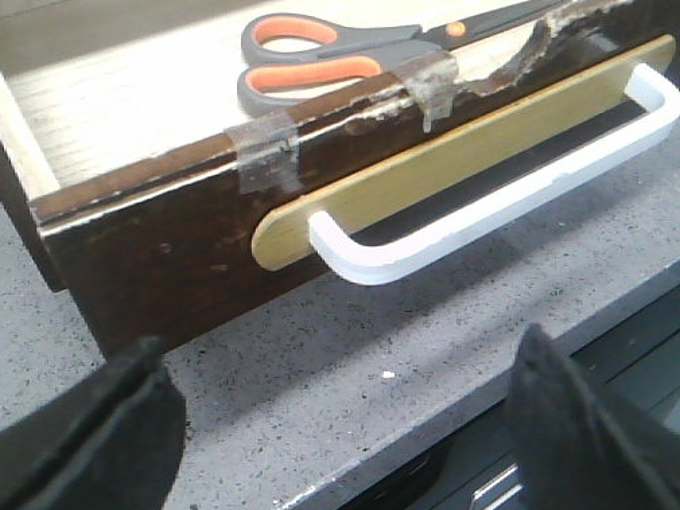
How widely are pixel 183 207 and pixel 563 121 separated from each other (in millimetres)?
157

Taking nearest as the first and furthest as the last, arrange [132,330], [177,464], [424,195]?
[177,464] < [132,330] < [424,195]

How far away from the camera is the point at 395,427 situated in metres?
0.332

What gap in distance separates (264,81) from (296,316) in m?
0.136

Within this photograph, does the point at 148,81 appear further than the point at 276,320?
No

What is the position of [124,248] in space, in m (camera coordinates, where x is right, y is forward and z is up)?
(-0.060, 0.187, 0.002)

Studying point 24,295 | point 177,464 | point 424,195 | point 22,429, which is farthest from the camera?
point 24,295

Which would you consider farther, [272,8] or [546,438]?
[272,8]

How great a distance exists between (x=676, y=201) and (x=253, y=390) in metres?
0.290

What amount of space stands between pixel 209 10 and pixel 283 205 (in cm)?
19.5

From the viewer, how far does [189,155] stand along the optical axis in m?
0.185

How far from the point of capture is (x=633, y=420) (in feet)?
0.278

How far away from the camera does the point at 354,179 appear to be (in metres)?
0.218

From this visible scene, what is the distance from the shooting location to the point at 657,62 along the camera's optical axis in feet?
0.898

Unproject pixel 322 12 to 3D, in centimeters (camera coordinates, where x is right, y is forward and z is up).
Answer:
(-1.0, 35.8, 13.2)

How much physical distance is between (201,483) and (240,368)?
63mm

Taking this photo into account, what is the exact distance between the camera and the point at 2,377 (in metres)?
0.356

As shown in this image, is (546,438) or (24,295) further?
(24,295)

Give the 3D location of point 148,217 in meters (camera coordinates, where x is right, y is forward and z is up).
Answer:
(-0.053, 0.184, 0.010)

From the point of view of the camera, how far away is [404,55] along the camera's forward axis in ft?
1.039

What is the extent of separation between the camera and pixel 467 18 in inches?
13.56

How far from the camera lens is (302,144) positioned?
19.8cm

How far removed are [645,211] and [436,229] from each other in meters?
0.259
